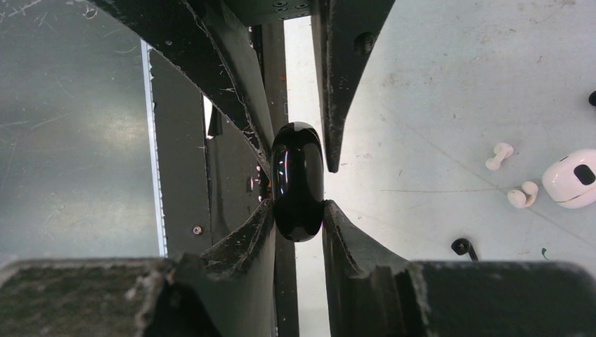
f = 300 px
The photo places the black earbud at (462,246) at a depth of 0.300 metres.
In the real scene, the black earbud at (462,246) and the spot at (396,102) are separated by 0.159 metres, point to point.
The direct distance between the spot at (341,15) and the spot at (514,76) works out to 0.283 metres.
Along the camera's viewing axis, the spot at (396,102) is 0.304 metres out.
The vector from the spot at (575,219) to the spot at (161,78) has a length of 0.449 metres.
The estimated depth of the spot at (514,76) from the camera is 0.286 metres.
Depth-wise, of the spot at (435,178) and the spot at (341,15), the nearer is the spot at (341,15).
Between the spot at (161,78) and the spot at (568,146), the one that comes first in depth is the spot at (568,146).
